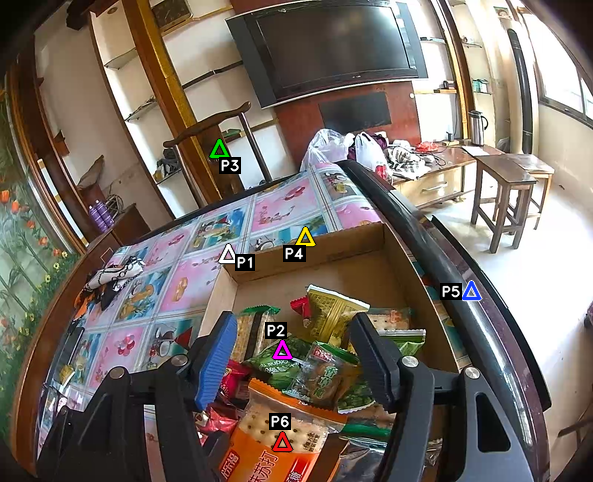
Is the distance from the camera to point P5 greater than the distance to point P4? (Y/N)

N

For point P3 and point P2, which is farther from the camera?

Between point P3 and point P2, the object deeper in the scene is point P3.

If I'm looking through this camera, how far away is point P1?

The picture puts point P1 at a depth of 14.8 inches.

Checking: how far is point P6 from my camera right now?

The z-distance from the camera to point P6 is 4.2 inches.

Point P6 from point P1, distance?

Point P6 and point P1 sit about 12.3 inches from each other.

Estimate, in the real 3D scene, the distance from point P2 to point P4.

Point P2 and point P4 sit about 7.8 inches from each other.

